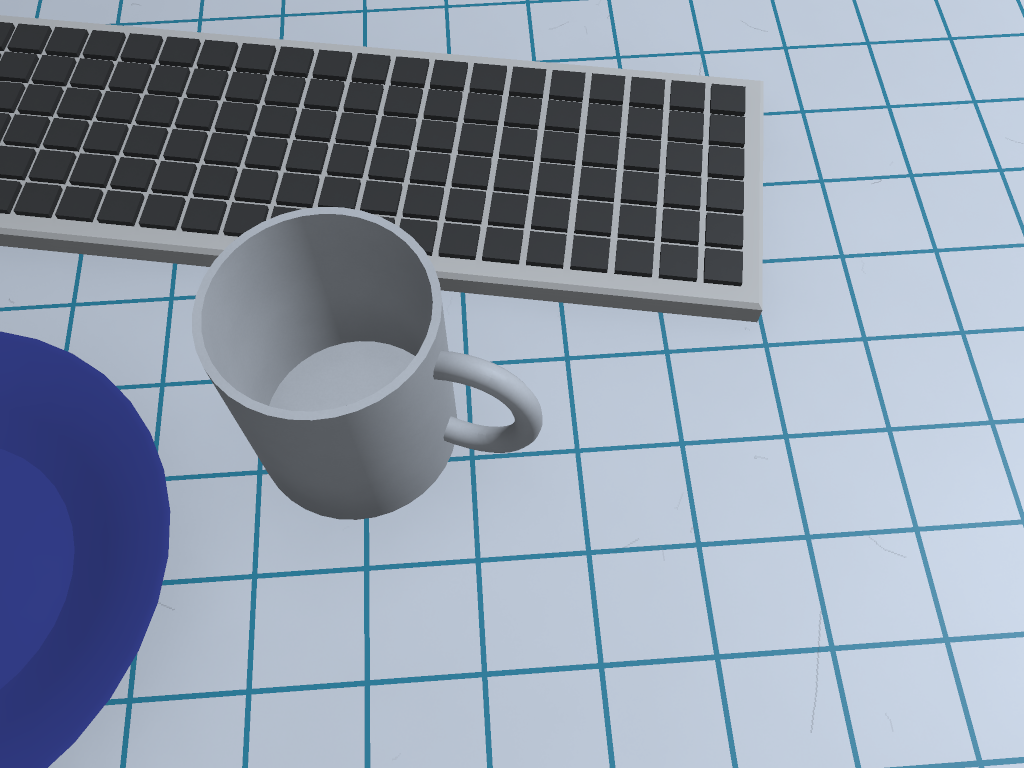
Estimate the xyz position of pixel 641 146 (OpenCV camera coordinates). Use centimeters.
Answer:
(5.9, -10.9, 44.4)

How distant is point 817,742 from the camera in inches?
13.48

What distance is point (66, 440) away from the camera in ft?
1.265

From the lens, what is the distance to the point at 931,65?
0.488m

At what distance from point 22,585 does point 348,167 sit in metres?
0.219

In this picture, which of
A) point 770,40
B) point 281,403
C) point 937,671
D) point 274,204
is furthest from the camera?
point 770,40

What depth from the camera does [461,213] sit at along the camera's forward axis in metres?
0.427

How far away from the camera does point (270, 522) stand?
0.380 meters

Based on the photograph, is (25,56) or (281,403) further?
(25,56)

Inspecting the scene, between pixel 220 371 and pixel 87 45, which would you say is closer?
pixel 220 371

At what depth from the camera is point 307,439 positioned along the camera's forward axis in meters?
0.311

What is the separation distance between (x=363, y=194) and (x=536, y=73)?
106mm

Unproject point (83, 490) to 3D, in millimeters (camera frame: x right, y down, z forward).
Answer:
(-167, 42, 379)

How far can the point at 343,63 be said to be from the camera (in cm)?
46.8

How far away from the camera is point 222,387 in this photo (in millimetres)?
303

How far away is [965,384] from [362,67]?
1.013 ft

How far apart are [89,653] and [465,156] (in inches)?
10.08
